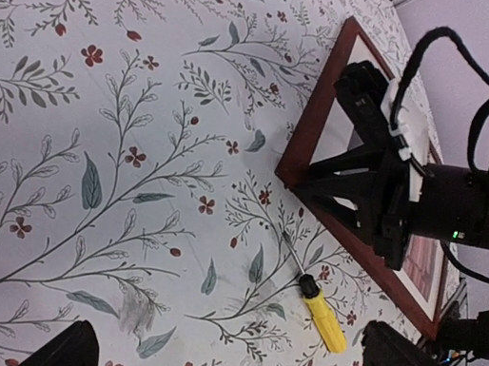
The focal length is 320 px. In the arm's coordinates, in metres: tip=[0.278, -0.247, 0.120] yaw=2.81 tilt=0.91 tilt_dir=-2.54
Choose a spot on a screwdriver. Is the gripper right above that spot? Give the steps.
Screwdriver: at (329, 329)
Spot straight below the gripper: (115, 300)
Error right in the picture ≈ 0.190 m
Error up in the picture ≈ -0.040 m
Picture right, in the arm's axes = (cos(yaw), sin(yaw)) = (cos(2.81), sin(2.81)) = (-0.946, 0.326)
Picture up, in the arm's axes = (-sin(yaw), cos(yaw)) = (-0.326, -0.946)
Move = error right * picture right + error up * picture up = 0.190 * (-0.946, 0.326) + (-0.040) * (-0.326, -0.946) = (-0.167, 0.100) m
New position = tip + move = (0.278, -0.247) + (-0.167, 0.100) = (0.111, -0.147) m
Distance to move = sqrt((-0.167)^2 + 0.100^2) = 0.195 m
Lined up (within 0.02 m)? 0.195 >= 0.02, so no
